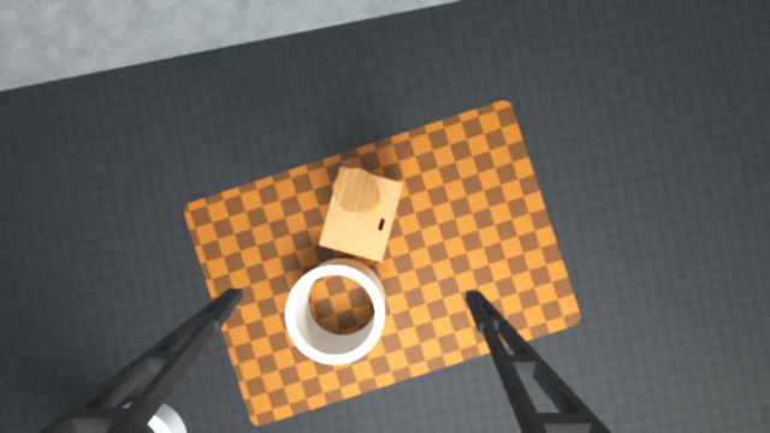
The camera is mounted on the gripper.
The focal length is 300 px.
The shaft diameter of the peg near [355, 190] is 2.7 cm.
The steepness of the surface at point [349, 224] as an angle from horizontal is 0°.
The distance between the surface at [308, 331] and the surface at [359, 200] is 18.2 cm.
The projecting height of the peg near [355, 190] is 6.5 cm.
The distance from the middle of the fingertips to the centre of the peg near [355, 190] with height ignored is 5.3 cm.
